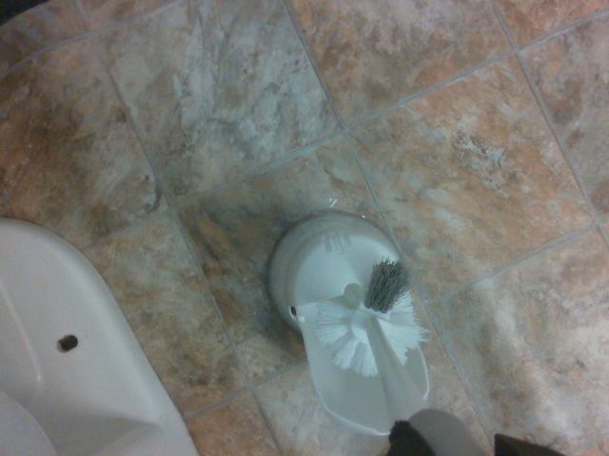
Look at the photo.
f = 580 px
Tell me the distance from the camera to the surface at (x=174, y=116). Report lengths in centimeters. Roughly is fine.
60
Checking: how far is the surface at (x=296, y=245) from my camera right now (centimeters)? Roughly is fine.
54
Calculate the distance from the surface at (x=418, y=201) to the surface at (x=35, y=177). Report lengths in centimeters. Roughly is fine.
39
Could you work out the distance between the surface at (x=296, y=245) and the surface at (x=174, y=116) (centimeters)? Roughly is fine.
19
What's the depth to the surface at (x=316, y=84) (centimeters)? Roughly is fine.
60
